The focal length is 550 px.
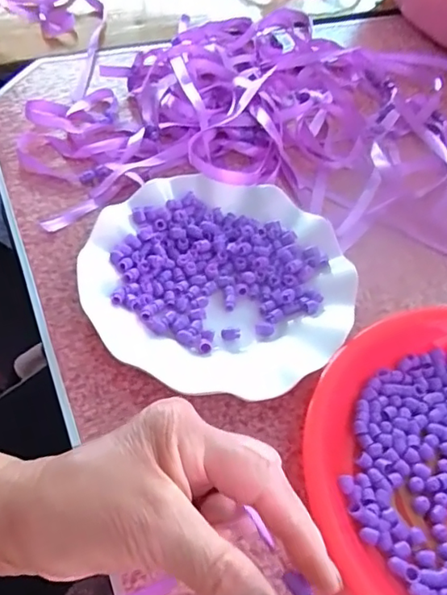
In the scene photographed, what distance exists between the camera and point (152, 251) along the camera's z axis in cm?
38.6

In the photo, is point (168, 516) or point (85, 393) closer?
point (168, 516)

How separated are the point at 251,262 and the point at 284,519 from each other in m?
0.209

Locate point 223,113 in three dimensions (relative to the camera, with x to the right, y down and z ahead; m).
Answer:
(-0.001, -0.162, 0.495)

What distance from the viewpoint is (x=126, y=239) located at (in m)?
0.385

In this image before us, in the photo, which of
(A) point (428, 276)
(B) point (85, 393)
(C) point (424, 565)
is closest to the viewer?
(C) point (424, 565)

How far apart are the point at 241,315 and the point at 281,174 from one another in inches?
5.86

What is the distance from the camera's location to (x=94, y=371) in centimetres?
34.2

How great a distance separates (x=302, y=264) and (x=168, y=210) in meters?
0.106

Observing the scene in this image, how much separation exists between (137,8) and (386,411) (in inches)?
22.83

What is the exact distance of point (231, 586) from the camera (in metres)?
0.201

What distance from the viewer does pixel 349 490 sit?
11.95 inches

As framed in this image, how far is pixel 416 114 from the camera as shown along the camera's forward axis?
551 mm

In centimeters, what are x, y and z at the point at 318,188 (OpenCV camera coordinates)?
(7.9, -9.1, 47.6)

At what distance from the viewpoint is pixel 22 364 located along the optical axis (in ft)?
1.491

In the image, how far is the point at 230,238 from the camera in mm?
405

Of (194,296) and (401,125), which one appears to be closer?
(194,296)

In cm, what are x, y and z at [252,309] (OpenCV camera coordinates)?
(1.9, 0.9, 37.8)

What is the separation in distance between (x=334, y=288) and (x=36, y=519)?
250 mm

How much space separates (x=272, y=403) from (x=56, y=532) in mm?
175

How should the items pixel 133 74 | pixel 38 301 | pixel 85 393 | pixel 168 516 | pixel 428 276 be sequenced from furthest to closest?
pixel 133 74 > pixel 428 276 > pixel 38 301 > pixel 85 393 > pixel 168 516

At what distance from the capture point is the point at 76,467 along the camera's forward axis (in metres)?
0.213

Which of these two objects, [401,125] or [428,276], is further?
[401,125]
